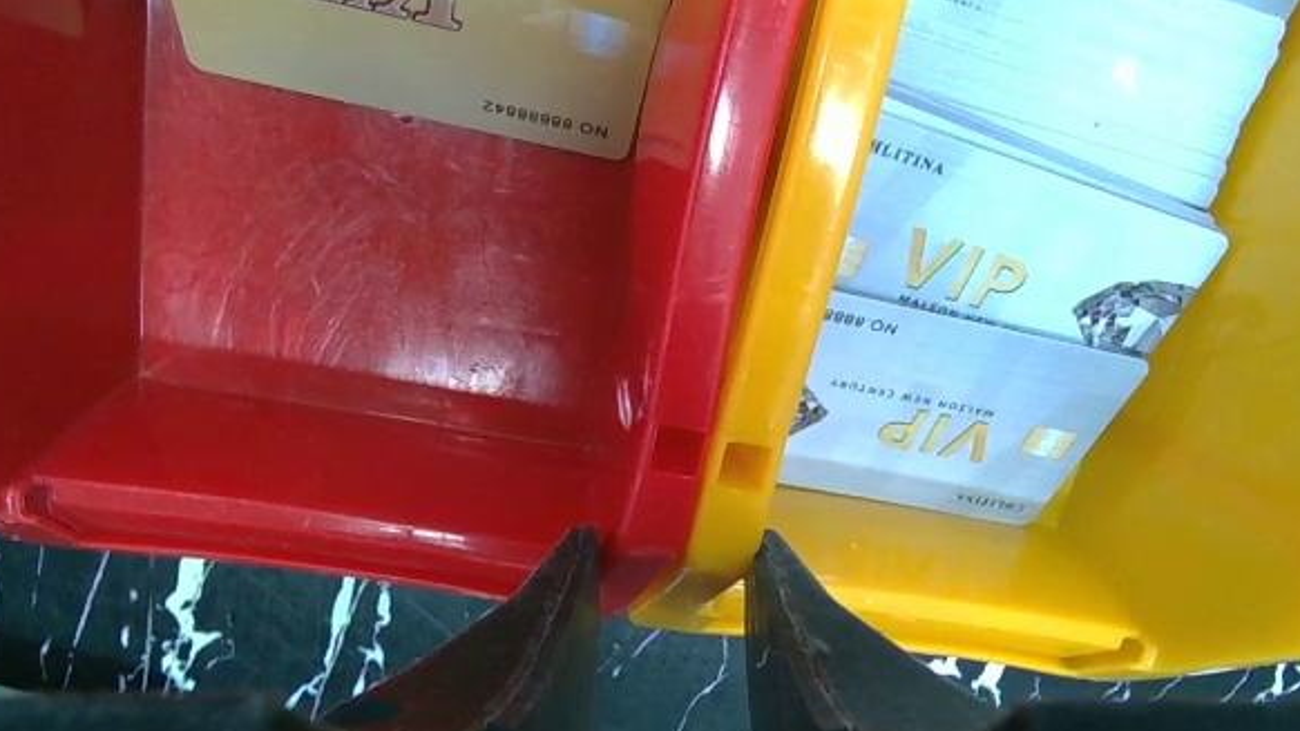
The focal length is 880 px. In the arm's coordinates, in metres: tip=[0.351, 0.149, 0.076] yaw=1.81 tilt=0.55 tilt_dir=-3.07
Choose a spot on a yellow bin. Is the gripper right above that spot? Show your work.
Yellow bin: at (977, 582)
Spot straight below the gripper: (675, 550)
Gap right in the image: about 0.072 m
Gap up in the image: about -0.029 m
Image right, in the arm's axes = (cos(yaw), sin(yaw)) = (cos(1.81), sin(1.81)) = (-0.237, 0.972)
Image up, in the arm's axes = (-sin(yaw), cos(yaw)) = (-0.972, -0.237)
Move = gap right * image right + gap up * image up = 0.072 * (-0.237, 0.972) + (-0.029) * (-0.972, -0.237) = (0.011, 0.077) m
Target = tip + move = (0.351, 0.149) + (0.011, 0.077) = (0.362, 0.226) m
Distance to move = sqrt(0.011^2 + 0.077^2) = 0.078 m
Lined up (within 0.02 m)? 0.078 >= 0.02, so no
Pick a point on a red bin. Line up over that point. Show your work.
Red bin: at (418, 311)
Spot straight below the gripper: (675, 550)
Gap right in the image: about -0.051 m
Gap up in the image: about 0.031 m
Image right, in the arm's axes = (cos(yaw), sin(yaw)) = (cos(1.81), sin(1.81)) = (-0.237, 0.972)
Image up, in the arm's axes = (-sin(yaw), cos(yaw)) = (-0.972, -0.237)
Move = gap right * image right + gap up * image up = -0.051 * (-0.237, 0.972) + 0.031 * (-0.972, -0.237) = (-0.018, -0.057) m
Target = tip + move = (0.351, 0.149) + (-0.018, -0.057) = (0.333, 0.092) m
Distance to move = sqrt((-0.018)^2 + (-0.057)^2) = 0.060 m
Lined up before moving (within 0.02 m)? 0.060 >= 0.02, so no
